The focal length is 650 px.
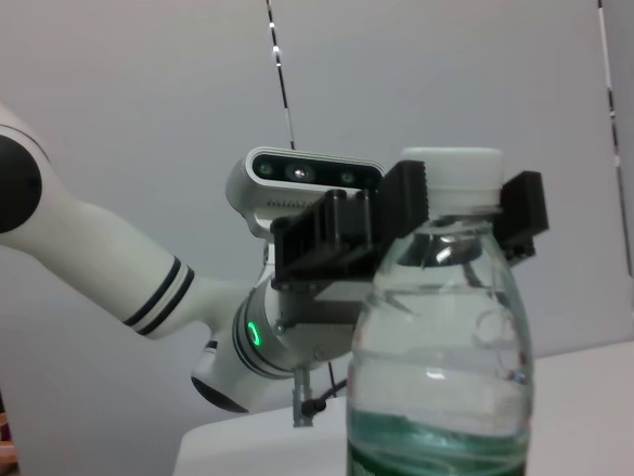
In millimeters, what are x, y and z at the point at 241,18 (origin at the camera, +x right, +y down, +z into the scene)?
(-89, -256, 778)

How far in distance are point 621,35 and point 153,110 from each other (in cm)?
56.3

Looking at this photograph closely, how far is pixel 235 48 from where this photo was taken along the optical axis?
78.1 cm

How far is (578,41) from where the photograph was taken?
0.814 m

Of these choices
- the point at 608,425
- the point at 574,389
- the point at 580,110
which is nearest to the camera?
the point at 608,425

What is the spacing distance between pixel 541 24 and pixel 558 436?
488 mm

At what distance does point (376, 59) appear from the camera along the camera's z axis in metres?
0.796

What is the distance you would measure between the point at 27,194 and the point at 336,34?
1.621ft

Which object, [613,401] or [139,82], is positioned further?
[139,82]

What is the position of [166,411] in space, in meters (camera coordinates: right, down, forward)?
(-0.186, 0.215, 0.815)

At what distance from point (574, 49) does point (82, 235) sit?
654mm

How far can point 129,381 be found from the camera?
31.80 inches

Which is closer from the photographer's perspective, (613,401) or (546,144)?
(613,401)

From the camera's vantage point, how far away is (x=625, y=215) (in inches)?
33.09

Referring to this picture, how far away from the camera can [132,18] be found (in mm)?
768

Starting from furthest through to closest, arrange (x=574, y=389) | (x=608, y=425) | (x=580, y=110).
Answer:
(x=580, y=110) > (x=574, y=389) > (x=608, y=425)

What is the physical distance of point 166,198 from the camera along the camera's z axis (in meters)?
0.792

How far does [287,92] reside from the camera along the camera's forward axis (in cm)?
79.2

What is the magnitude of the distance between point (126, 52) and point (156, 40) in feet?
0.123

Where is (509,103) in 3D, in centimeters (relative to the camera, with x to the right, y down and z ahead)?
(23.8, -16.6, 81.5)

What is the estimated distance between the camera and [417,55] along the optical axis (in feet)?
2.623

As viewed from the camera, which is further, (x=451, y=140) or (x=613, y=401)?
(x=451, y=140)

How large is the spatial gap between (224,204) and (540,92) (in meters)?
0.412
